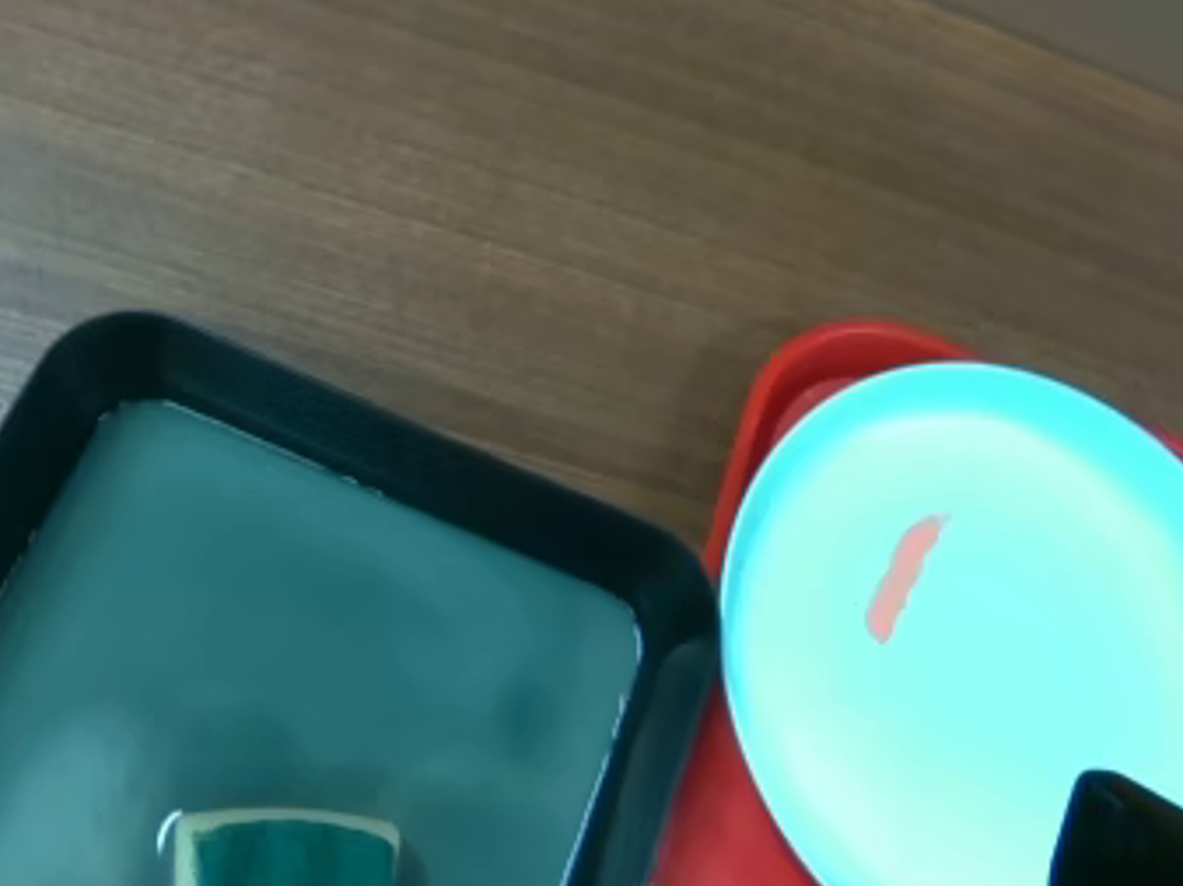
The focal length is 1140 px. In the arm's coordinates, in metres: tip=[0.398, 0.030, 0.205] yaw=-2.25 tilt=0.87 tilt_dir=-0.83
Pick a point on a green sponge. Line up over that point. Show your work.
Green sponge: pixel (285, 870)
Going straight down, the gripper lands at: (345, 883)
Error right in the image ≈ -0.014 m
Error up in the image ≈ 0.003 m
Image right, in the arm's axes = (cos(yaw), sin(yaw)) = (cos(-2.25), sin(-2.25)) = (-0.628, -0.778)
Image up, in the arm's axes = (-sin(yaw), cos(yaw)) = (0.778, -0.628)
Move = error right × image right + error up × image up = -0.014 × (-0.628, -0.778) + 0.003 × (0.778, -0.628) = (0.011, 0.009) m
New position = tip + move = (0.398, 0.030) + (0.011, 0.009) = (0.409, 0.039) m
Length of the move = √(0.011² + 0.009²) = 0.014 m
Already lined up (within 0.02 m)? 0.014 < 0.02, so yes
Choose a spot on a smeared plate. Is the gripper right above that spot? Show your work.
Smeared plate: pixel (974, 520)
Going straight down, the gripper lands at: (345, 883)
Error right in the image ≈ 0.193 m
Error up in the image ≈ 0.110 m
Image right, in the arm's axes = (cos(yaw), sin(yaw)) = (cos(-2.25), sin(-2.25)) = (-0.628, -0.778)
Image up, in the arm's axes = (-sin(yaw), cos(yaw)) = (0.778, -0.628)
Move = error right × image right + error up × image up = 0.193 × (-0.628, -0.778) + 0.110 × (0.778, -0.628) = (-0.036, -0.219) m
New position = tip + move = (0.398, 0.030) + (-0.036, -0.219) = (0.362, -0.189) m
Length of the move = √((-0.036)² + (-0.219)²) = 0.222 m
Lined up (within 0.02 m)? 0.222 ≥ 0.02, so no
